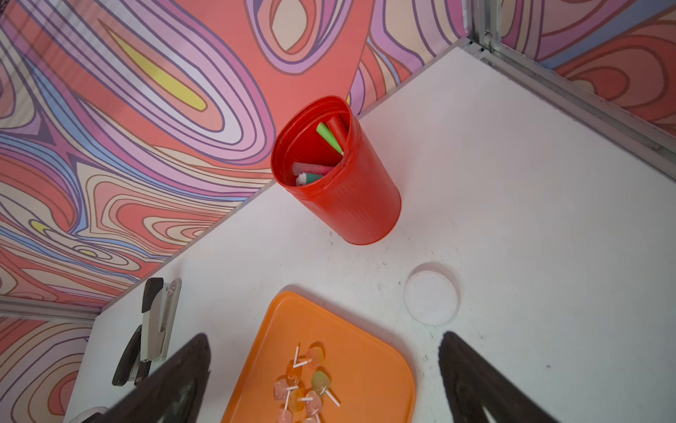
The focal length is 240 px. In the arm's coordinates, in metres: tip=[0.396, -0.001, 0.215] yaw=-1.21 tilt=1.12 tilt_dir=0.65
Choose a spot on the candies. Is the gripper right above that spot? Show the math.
Candies: pixel (320, 381)
Going straight down, the gripper lands at: (426, 365)
Gap right in the picture ≈ -0.123 m
Gap up in the picture ≈ -0.015 m
Picture right, in the arm's axes = (cos(yaw), sin(yaw)) = (cos(-1.21), sin(-1.21)) = (0.353, -0.936)
Picture up, in the arm's axes = (-sin(yaw), cos(yaw)) = (0.936, 0.353)
Move = gap right * picture right + gap up * picture up = -0.123 * (0.353, -0.936) + (-0.015) * (0.936, 0.353) = (-0.057, 0.110) m
Target = tip + move = (0.396, -0.001) + (-0.057, 0.110) = (0.339, 0.109) m
Length of the move = sqrt((-0.057)^2 + 0.110^2) = 0.124 m
Lined up (within 0.02 m)? 0.124 >= 0.02, so no
